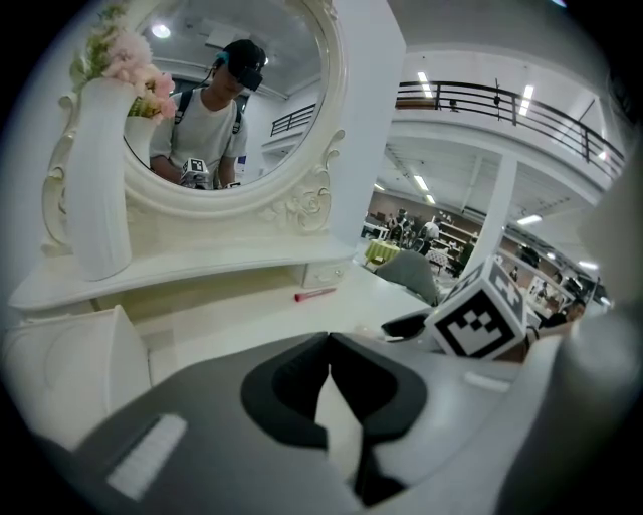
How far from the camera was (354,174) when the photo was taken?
0.510 m

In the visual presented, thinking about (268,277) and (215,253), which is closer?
(215,253)

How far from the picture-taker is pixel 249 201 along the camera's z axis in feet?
0.931

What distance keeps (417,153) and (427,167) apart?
2.235 feet

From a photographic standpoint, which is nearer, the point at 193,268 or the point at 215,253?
the point at 193,268

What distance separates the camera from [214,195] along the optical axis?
0.233 meters

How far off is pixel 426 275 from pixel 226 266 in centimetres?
122.0

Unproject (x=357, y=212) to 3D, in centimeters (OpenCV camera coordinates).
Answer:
(14.0, -19.3, 64.2)

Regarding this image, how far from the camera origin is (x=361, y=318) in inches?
12.22

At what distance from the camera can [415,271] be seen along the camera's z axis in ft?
3.478

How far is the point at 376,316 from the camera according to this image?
328 millimetres

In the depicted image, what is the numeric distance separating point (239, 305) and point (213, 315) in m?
0.052

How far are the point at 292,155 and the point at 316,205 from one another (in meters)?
0.144

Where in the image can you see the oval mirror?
(232, 91)

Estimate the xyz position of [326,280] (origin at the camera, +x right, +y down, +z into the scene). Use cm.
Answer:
(0.2, 6.0, 38.3)

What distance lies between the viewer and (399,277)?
3.571ft

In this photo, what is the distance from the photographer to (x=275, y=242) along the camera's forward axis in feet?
1.128
